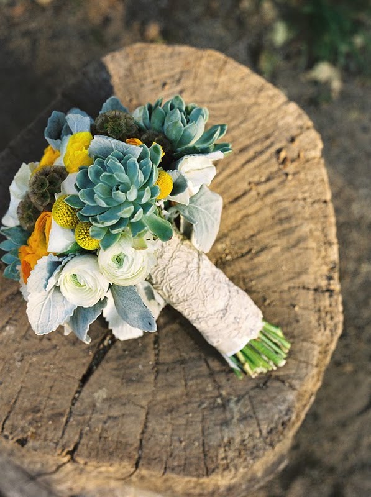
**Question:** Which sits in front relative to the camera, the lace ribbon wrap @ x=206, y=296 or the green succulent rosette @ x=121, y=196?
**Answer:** green succulent rosette

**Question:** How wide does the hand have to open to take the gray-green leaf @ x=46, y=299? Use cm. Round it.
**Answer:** 5

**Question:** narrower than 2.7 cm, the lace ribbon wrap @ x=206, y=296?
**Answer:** No.

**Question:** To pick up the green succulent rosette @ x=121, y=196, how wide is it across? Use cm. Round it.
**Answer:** 10

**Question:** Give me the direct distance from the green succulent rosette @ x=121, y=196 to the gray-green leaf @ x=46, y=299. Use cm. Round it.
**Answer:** 13

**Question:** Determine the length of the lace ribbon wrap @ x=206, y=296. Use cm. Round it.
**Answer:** 14

